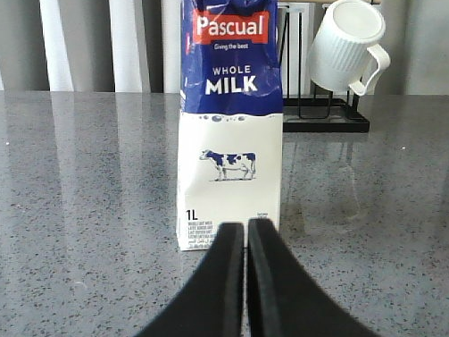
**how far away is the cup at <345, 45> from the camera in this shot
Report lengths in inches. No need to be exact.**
Roughly 21in.

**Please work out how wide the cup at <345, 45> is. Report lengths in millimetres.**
Somewhere near 98mm.

